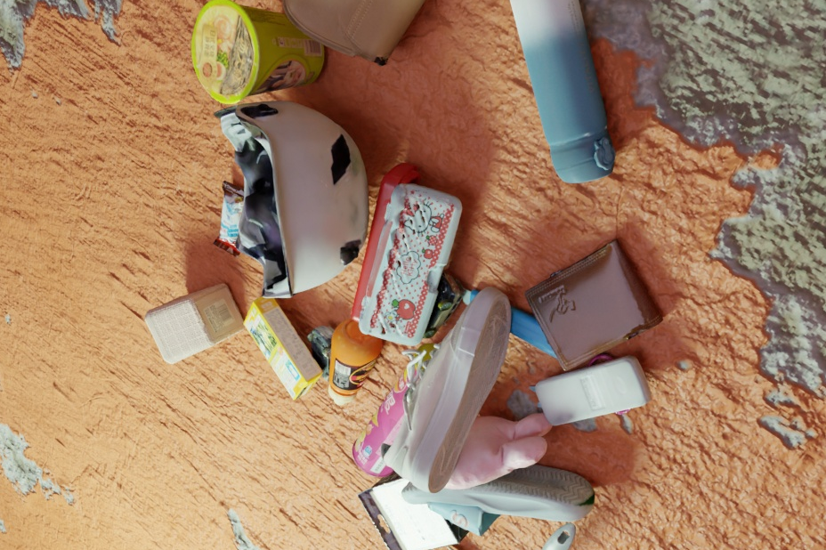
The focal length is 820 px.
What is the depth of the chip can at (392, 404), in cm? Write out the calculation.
Opposite edges: (424, 344), (376, 477)
True size across the view ≈ 18.5 cm
Apparent size = √((424 − 376)² + (477 − 344)²) = 141 px
Depth = focal length × true size ÷ apparent size = 820 × 18.5 ÷ 141 = 107.6 cm
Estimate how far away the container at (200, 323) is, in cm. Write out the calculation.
Opposite edges: (154, 341), (236, 304)
True size across the view ≈ 13.6 cm
Apparent size = √((236 − 154)² + (341 − 304)²) = 90 px
Depth = focal length × true size ÷ apparent size = 820 × 13.6 ÷ 90 = 123.9 cm
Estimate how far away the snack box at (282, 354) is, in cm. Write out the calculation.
Opposite edges: (252, 301), (311, 389)
True size across the view ≈ 14.9 cm
Apparent size = √((311 − 252)² + (389 − 301)²) = 106 px
Depth = focal length × true size ÷ apparent size = 820 × 14.9 ÷ 106 = 115.3 cm
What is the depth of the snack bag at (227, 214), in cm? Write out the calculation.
Opposite edges: (231, 183), (226, 251)
True size across the view ≈ 9.6 cm
Apparent size = √((231 − 226)² + (251 − 183)²) = 68 px
Depth = focal length × true size ÷ apparent size = 820 × 9.6 ÷ 68 = 115.8 cm
